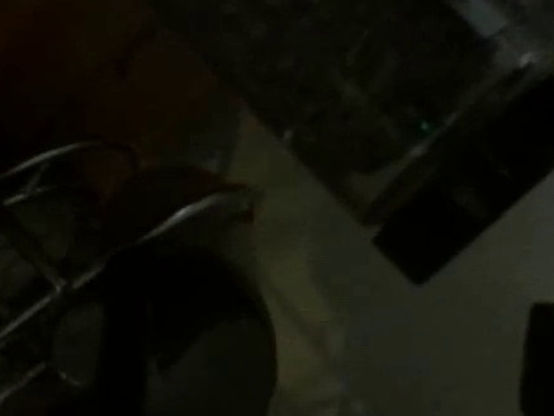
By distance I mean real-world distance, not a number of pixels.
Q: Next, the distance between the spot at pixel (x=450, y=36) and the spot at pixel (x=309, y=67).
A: 2.4 centimetres
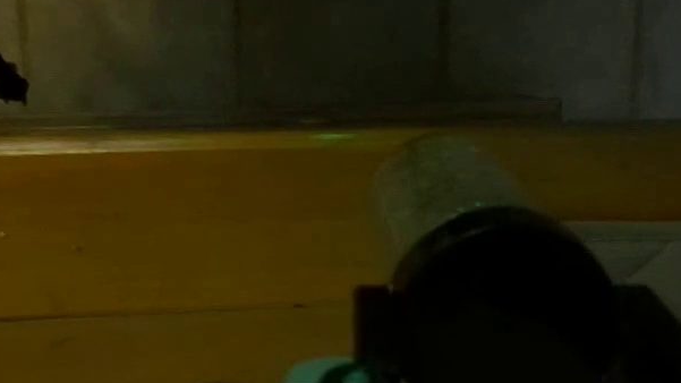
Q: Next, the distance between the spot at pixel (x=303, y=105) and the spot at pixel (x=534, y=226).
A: 110.4 centimetres
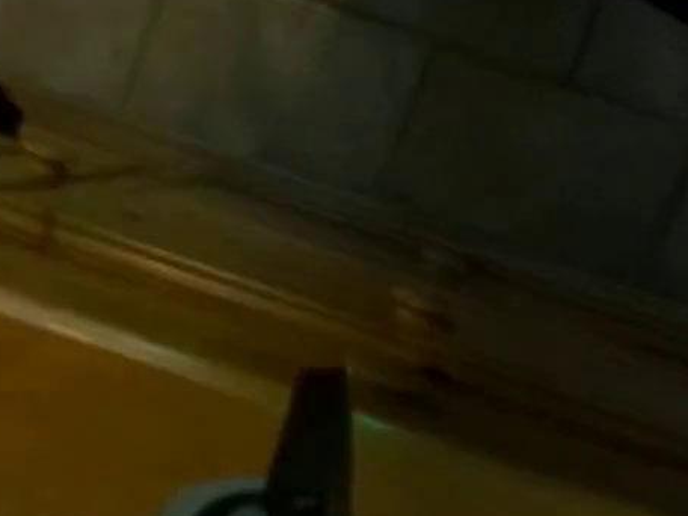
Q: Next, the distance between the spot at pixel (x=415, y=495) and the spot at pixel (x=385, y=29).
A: 88.6 centimetres
